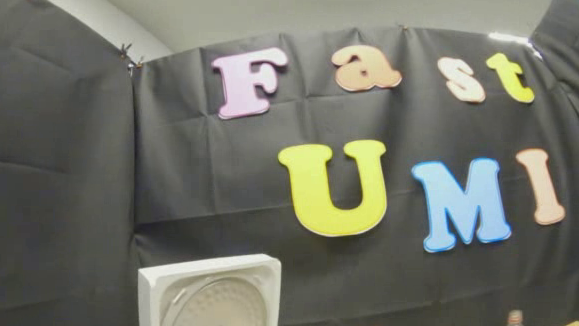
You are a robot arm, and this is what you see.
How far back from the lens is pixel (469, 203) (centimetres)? Approx. 96.1 centimeters
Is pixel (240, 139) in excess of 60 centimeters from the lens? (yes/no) Yes
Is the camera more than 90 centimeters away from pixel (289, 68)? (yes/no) Yes
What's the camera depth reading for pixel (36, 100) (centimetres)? Approx. 72.5 centimeters
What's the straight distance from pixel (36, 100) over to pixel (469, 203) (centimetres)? Approx. 141.1 centimeters
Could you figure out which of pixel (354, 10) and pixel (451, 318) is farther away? Pixel (354, 10)
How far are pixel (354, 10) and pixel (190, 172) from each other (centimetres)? Approx. 242.8 centimeters
